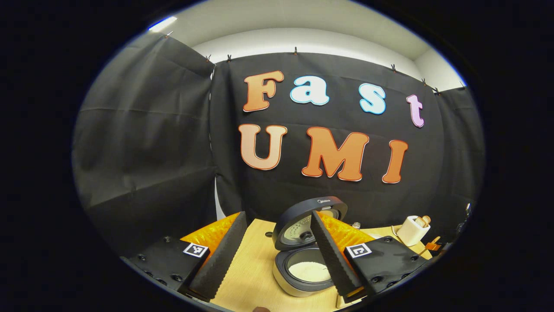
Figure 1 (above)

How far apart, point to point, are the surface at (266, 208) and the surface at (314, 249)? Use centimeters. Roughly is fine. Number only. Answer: 59
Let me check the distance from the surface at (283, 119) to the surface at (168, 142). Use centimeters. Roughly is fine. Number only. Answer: 67
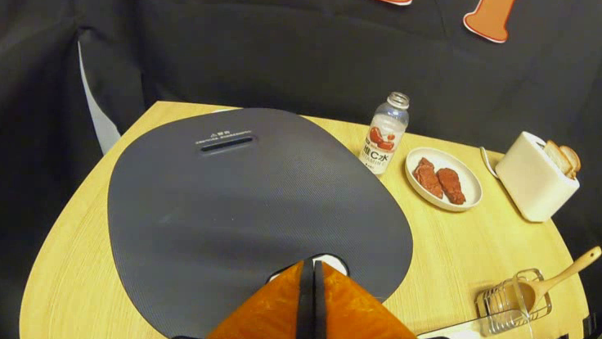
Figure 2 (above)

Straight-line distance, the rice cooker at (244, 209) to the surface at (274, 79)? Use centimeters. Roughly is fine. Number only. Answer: 56
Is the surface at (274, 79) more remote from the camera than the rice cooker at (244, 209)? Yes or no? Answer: Yes
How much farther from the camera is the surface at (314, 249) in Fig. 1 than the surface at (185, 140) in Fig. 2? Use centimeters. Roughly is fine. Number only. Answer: 15
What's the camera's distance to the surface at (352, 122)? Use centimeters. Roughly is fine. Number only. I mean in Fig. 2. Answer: 72
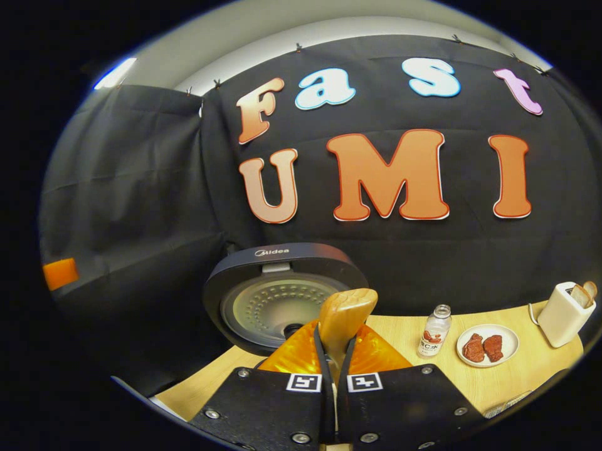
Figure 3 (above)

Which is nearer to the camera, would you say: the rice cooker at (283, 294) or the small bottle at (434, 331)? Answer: rice cooker
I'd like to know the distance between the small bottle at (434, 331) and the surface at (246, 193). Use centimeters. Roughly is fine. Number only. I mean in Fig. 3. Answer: 91
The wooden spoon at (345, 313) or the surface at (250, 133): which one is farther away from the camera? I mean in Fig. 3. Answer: surface at (250, 133)
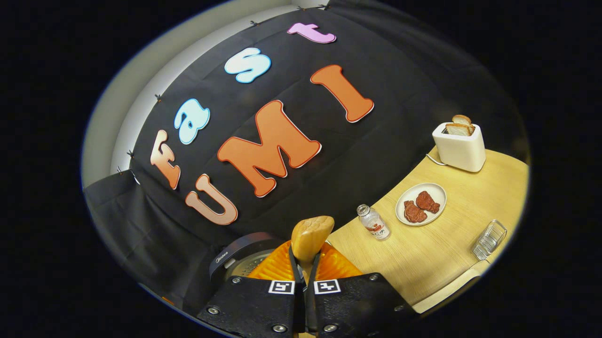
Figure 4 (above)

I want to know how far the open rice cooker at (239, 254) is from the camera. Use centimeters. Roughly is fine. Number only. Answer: 19
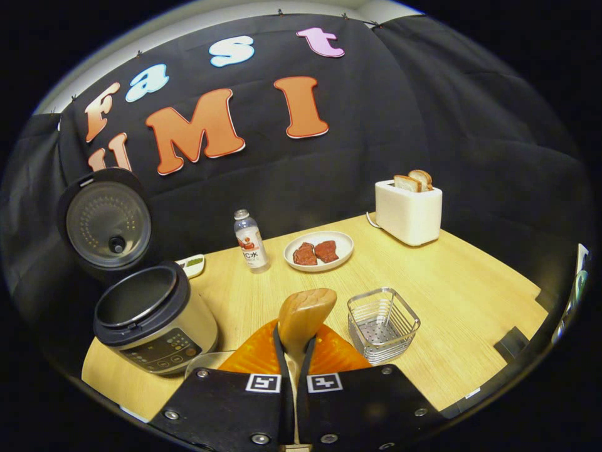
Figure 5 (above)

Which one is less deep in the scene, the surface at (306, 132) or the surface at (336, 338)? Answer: surface at (336, 338)
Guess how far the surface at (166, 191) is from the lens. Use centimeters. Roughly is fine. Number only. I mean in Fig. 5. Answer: 66
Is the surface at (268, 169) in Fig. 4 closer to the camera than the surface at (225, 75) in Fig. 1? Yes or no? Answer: Yes
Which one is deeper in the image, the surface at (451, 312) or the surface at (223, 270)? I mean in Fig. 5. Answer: surface at (223, 270)
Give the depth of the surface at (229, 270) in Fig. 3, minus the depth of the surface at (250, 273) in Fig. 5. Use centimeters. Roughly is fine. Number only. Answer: -35
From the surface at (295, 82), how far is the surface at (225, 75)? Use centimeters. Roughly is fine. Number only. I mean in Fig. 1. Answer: 57
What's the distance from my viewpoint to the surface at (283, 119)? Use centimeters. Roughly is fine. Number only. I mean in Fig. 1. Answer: 78
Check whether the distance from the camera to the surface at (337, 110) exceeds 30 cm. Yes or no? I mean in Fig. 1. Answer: Yes
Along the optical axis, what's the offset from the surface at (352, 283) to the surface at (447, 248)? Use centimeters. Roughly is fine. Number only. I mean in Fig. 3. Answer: 26
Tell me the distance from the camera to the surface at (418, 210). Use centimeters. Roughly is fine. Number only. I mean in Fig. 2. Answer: 46
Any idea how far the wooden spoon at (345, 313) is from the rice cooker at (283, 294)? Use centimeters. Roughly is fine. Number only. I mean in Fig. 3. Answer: 16
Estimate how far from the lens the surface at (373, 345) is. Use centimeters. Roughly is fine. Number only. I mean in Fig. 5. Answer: 19
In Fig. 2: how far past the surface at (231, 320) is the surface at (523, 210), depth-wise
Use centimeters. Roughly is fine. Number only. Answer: 37
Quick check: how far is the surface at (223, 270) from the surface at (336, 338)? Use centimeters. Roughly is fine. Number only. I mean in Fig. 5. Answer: 58
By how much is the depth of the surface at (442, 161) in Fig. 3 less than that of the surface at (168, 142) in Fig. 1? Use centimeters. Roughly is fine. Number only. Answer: 11
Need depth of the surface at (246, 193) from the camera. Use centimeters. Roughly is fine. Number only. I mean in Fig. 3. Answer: 90
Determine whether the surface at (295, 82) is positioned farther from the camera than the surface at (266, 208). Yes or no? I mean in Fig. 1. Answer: No
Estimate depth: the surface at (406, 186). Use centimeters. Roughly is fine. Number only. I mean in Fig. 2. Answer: 51
